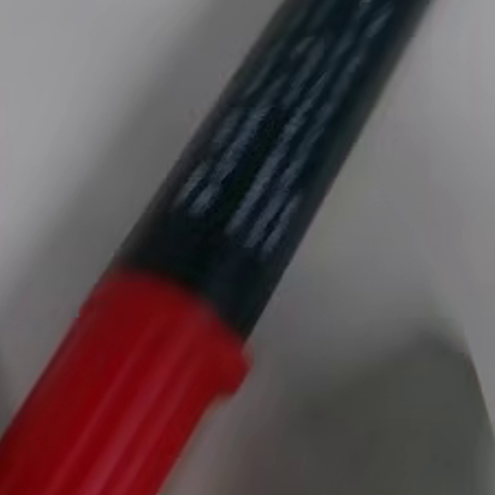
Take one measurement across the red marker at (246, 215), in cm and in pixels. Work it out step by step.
True size ≈ 1.7 cm
Edge pixels: (175, 169), (294, 247)
Size in the image = √((294 - 175)² + (247 - 169)²) = 142 px
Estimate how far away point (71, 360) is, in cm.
9.2
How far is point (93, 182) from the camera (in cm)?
11.3
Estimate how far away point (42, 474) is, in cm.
8.6
